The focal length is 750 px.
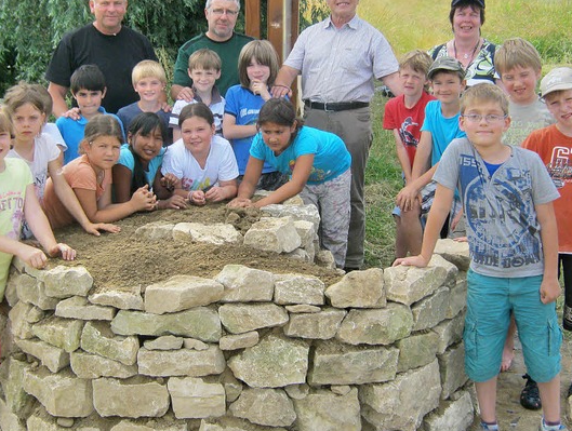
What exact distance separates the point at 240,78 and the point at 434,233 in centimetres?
195

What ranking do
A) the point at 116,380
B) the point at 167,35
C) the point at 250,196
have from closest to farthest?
the point at 116,380 → the point at 250,196 → the point at 167,35

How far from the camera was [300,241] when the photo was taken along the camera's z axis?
3871mm

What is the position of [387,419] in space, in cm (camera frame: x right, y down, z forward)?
(47, 94, 345)

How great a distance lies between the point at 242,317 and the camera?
3.30 m

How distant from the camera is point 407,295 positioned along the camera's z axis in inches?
134

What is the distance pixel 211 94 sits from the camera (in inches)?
194

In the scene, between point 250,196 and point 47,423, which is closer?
point 47,423

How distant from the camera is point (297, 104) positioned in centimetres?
751

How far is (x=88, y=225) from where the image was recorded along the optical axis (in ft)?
12.9

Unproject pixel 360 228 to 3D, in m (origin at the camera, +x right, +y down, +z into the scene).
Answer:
(0.54, 0.09, 5.44)

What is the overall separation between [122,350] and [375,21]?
15.3 m

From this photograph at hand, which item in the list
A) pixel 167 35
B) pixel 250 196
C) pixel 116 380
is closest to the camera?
pixel 116 380

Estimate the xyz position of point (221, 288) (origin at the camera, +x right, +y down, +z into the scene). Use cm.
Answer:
(-29, 32, 329)

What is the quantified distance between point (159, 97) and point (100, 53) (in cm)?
58

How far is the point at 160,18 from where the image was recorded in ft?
29.7

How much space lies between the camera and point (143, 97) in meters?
4.66

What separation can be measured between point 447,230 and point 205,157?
1.62 m

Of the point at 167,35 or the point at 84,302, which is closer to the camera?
the point at 84,302

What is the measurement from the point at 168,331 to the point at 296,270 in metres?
0.67

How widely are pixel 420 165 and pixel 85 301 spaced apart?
6.89 ft

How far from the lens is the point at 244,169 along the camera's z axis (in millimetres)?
4910

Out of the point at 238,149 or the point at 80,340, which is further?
the point at 238,149
